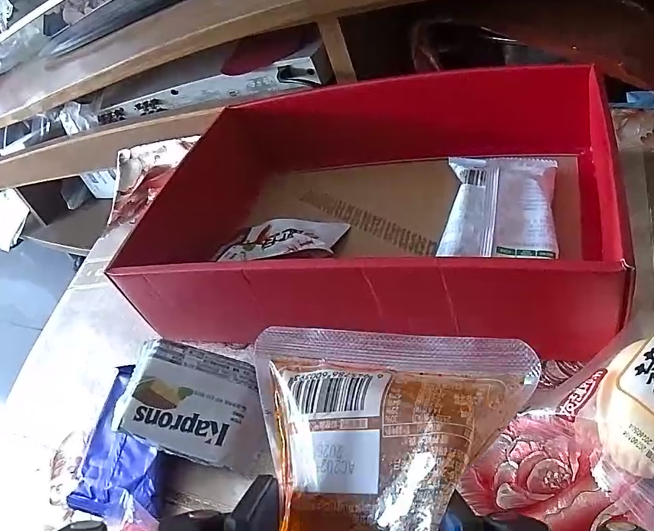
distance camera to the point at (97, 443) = 29.4 cm
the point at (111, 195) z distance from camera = 86.6 cm
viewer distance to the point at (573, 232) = 29.8 cm
